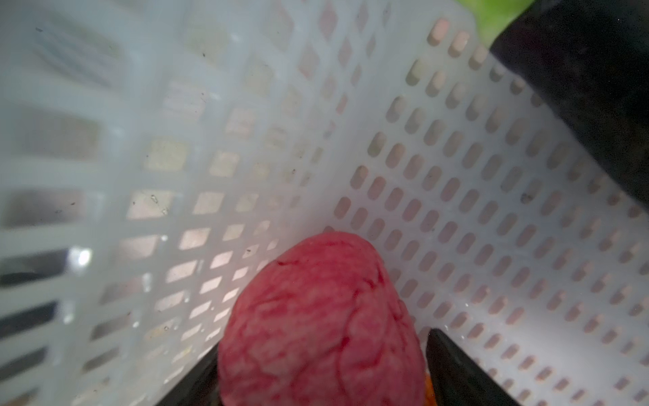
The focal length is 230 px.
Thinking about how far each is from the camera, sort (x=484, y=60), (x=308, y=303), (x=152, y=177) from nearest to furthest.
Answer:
(x=152, y=177)
(x=308, y=303)
(x=484, y=60)

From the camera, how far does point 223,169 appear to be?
0.057 m

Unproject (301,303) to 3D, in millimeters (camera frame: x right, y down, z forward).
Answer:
(-8, 25, 67)

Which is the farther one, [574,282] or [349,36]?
[574,282]

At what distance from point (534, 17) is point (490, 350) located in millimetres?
132

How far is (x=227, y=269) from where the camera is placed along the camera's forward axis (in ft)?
0.272

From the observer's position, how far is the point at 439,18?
0.095m

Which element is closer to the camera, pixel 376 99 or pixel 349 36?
pixel 349 36

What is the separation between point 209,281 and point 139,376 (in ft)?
0.110

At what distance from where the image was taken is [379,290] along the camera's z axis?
0.077 meters

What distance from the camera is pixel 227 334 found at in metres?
0.069

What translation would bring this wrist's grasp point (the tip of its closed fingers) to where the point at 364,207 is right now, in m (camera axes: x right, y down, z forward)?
(0.018, -0.053, 0.020)

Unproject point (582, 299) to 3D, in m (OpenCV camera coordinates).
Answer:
(0.118, 0.038, 0.107)

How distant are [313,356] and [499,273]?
100 mm

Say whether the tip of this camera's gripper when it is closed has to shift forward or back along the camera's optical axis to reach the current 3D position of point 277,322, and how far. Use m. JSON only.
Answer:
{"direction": "back", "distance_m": 0.029}

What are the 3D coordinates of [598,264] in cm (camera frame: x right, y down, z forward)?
(12.1, 2.2, 10.3)

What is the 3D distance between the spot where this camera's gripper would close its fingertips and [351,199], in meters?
0.061

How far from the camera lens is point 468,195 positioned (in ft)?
0.349

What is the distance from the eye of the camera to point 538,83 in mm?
78

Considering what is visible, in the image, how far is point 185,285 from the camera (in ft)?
0.225

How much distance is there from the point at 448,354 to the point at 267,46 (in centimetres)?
9.9

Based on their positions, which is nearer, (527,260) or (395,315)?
(395,315)

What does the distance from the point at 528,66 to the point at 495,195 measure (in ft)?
0.160

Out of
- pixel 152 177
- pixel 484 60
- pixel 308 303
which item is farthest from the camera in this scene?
pixel 484 60

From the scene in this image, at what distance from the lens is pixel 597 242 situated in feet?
0.334

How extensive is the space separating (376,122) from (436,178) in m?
0.037

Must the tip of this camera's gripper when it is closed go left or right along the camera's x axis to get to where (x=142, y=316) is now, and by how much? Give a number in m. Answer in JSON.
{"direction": "left", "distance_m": 0.048}
